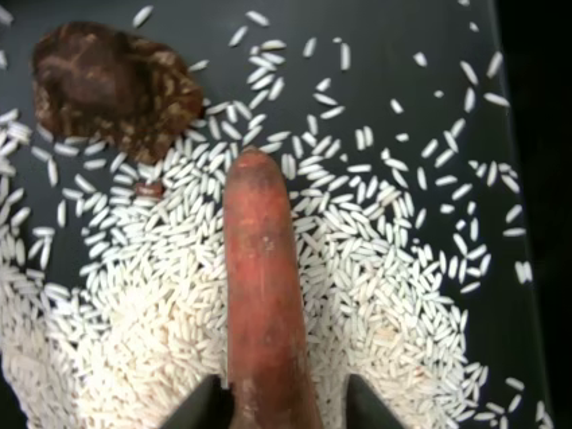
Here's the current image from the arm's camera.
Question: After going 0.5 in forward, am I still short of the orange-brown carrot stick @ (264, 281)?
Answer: Yep

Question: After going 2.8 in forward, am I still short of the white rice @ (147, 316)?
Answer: Nope

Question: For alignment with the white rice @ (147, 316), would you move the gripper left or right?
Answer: Left

